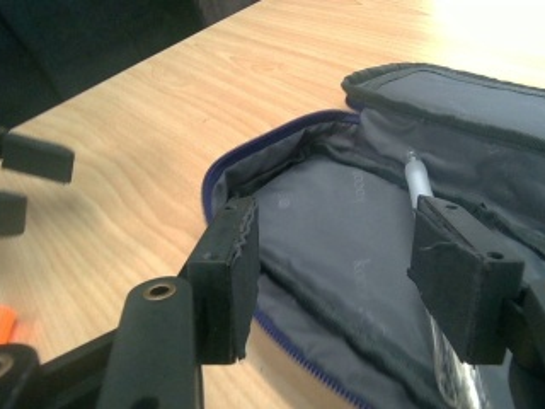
Input: Has the point at (298, 358) got more than 20 cm of space between it and the camera?
Output: Nope
Input: Depth to the point at (215, 374), please. Answer in cm.
Output: 17.3 cm
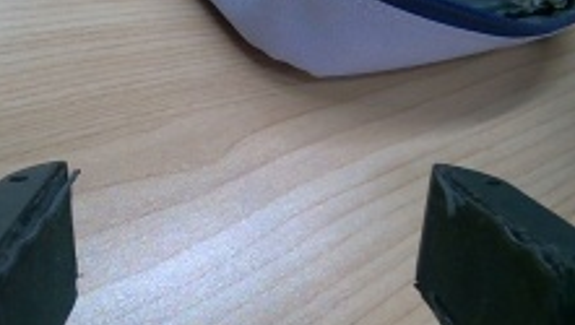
Input: Has the point at (217, 16) got more than 30 cm of space between it and the camera?
Output: Nope
Input: Depth to the point at (334, 196), please. Answer in cm.
Output: 17.7 cm
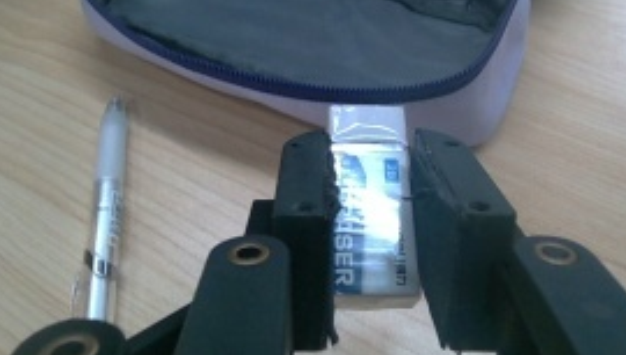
Input: Has the point at (22, 26) got more than 50 cm of space between it and the camera?
Output: Nope
Input: Depth to the point at (548, 286), please. Answer in cm.
Output: 6.2 cm
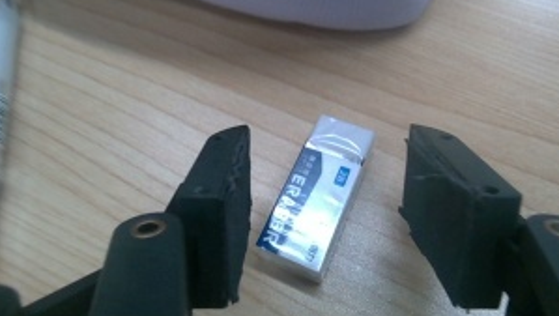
Input: Has the point at (58, 8) got more than 30 cm of space between it and the camera?
Output: Nope
Input: Depth to the point at (401, 116), please. Answer in cm.
Output: 12.8 cm
